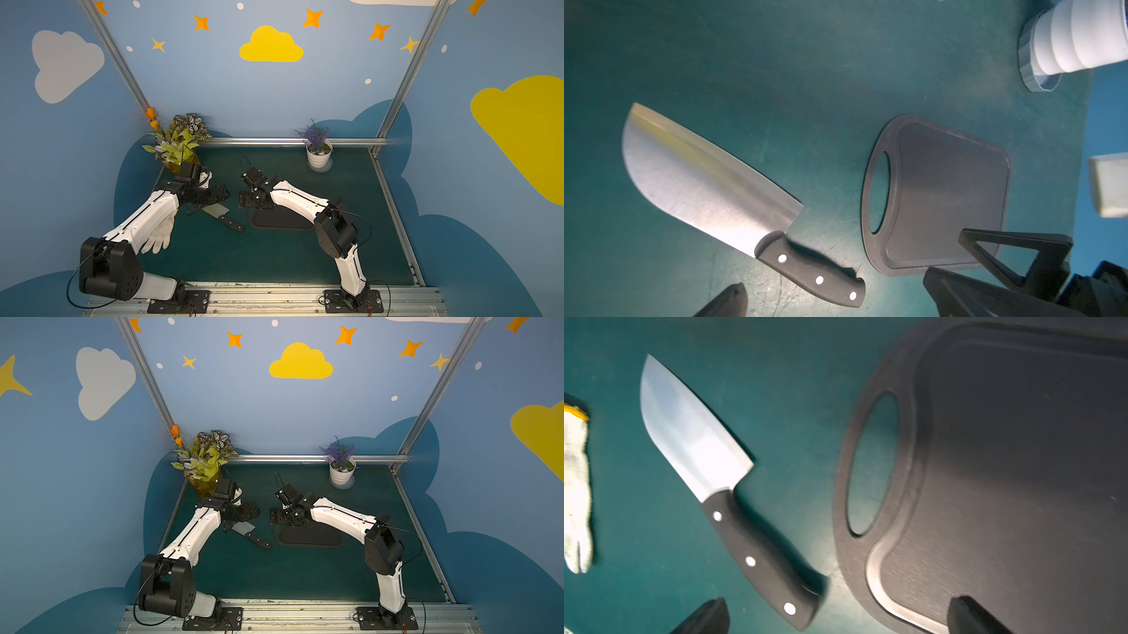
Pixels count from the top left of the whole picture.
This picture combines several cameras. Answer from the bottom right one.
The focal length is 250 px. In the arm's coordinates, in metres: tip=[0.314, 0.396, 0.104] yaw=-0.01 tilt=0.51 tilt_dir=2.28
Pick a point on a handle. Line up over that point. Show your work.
Handle: at (804, 603)
Spot straight below the gripper: (880, 550)
Gap right in the picture: about -0.054 m
Gap up in the picture: about -0.041 m
Picture right, in the arm's axes = (cos(yaw), sin(yaw)) = (cos(-0.01), sin(-0.01)) = (1.000, -0.010)
Picture up, in the arm's axes = (-sin(yaw), cos(yaw)) = (0.010, 1.000)
Move = gap right * picture right + gap up * picture up = -0.054 * (1.000, -0.010) + (-0.041) * (0.010, 1.000) = (-0.054, -0.040) m
Goal = tip + move = (0.314, 0.396) + (-0.054, -0.040) = (0.260, 0.356) m
Length of the move = sqrt((-0.054)^2 + (-0.040)^2) = 0.067 m
Lined up already (within 0.02 m)? 0.067 >= 0.02, so no
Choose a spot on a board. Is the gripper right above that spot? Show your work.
Board: at (1051, 477)
Spot straight below the gripper: (880, 550)
Gap right in the picture: about 0.094 m
Gap up in the picture: about 0.052 m
Picture right, in the arm's axes = (cos(yaw), sin(yaw)) = (cos(-0.01), sin(-0.01)) = (1.000, -0.010)
Picture up, in the arm's axes = (-sin(yaw), cos(yaw)) = (0.010, 1.000)
Move = gap right * picture right + gap up * picture up = 0.094 * (1.000, -0.010) + 0.052 * (0.010, 1.000) = (0.095, 0.051) m
Goal = tip + move = (0.314, 0.396) + (0.095, 0.051) = (0.409, 0.447) m
Length of the move = sqrt(0.095^2 + 0.051^2) = 0.108 m
Lined up (within 0.02 m)? 0.108 >= 0.02, so no
